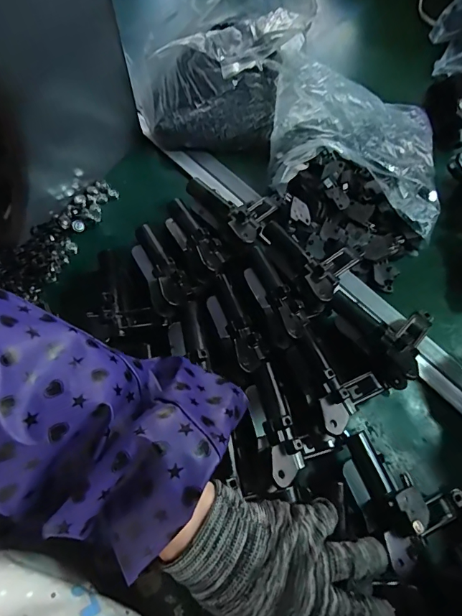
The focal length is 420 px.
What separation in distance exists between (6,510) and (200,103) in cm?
42.6

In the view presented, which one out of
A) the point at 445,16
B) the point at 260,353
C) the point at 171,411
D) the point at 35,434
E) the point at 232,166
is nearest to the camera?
the point at 35,434

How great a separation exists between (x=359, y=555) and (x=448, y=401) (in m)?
0.189

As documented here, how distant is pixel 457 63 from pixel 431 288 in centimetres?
33.4

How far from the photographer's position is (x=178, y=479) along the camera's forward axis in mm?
211

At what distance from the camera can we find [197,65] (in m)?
0.437

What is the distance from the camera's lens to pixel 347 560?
255mm

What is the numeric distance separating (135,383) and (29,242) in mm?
239

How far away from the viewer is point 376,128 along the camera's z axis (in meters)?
0.442

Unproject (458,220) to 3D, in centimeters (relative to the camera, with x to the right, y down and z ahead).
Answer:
(24.8, -9.6, 45.5)

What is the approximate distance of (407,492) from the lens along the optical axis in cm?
29.6

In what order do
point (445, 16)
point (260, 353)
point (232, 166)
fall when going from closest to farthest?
point (260, 353)
point (232, 166)
point (445, 16)

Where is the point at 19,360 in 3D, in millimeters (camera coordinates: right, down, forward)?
(-107, 26, 212)

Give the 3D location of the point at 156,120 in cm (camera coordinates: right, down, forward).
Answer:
(-8.2, -20.5, 45.4)

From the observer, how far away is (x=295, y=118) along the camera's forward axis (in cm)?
46.6

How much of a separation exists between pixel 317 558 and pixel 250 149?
40.5 centimetres

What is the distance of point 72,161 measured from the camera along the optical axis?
0.448 meters

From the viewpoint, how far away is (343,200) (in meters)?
0.443

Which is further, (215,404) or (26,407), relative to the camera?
(215,404)

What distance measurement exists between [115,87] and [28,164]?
12.2 cm

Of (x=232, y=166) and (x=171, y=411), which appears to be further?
(x=232, y=166)

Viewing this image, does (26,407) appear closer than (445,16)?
Yes

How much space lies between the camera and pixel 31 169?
1.353ft
